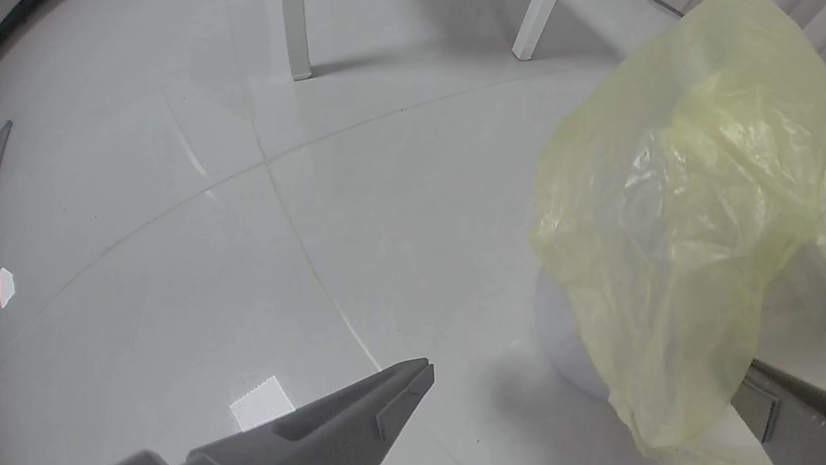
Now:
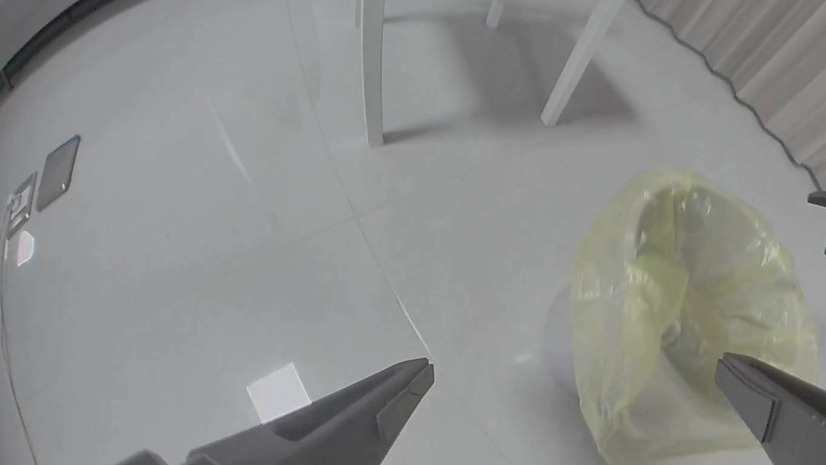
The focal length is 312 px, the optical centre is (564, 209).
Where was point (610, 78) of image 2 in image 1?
[588, 22]
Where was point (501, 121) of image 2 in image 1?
[462, 53]
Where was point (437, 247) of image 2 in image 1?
[373, 196]
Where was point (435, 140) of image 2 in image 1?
[378, 71]
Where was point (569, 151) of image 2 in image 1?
[548, 86]
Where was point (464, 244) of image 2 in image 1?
[411, 191]
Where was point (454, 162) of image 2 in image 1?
[400, 94]
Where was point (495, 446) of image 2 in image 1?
out of view
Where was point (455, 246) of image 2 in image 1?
[398, 193]
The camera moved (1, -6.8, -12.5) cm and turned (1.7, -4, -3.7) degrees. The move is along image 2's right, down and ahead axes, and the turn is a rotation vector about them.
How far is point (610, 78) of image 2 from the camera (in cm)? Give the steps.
Same point in image 1: (588, 22)
Lens distortion: too large to triangulate
Estimated depth: about 85.3 cm
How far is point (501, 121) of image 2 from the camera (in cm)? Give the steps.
Same point in image 1: (462, 53)
Lens distortion: too large to triangulate
Estimated depth: about 58.1 cm
